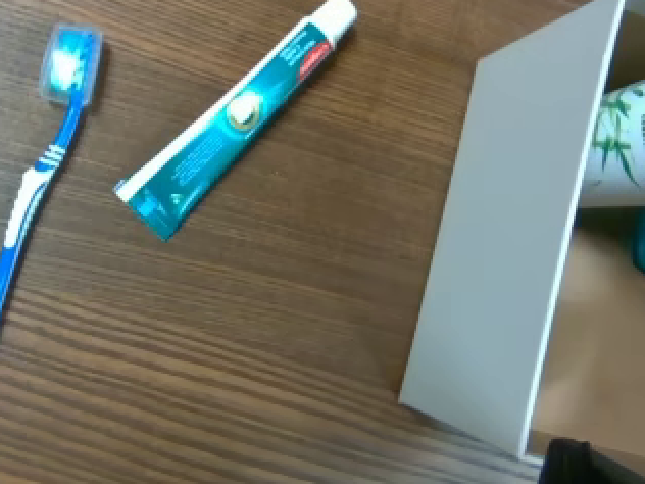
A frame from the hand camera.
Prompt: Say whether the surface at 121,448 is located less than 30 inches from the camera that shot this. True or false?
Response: true

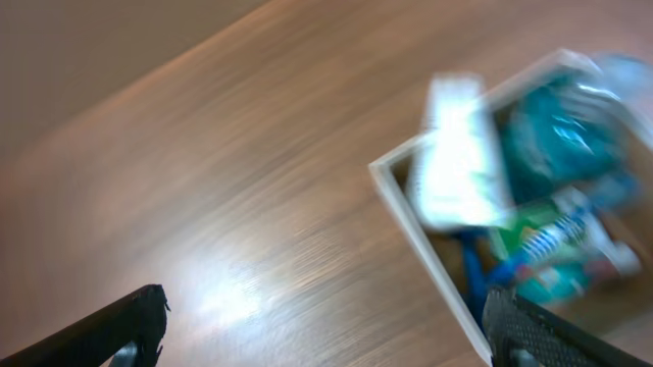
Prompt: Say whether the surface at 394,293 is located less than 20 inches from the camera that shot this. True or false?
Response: true

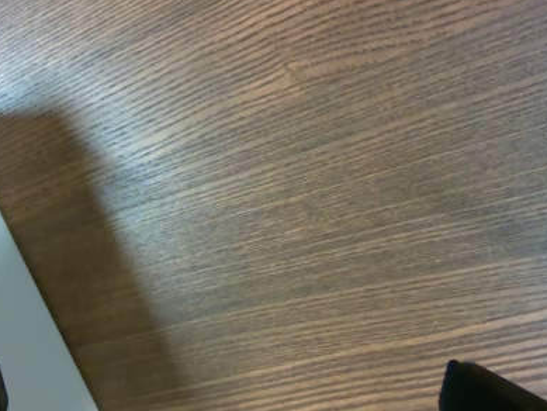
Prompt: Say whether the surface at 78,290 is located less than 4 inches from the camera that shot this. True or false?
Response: false

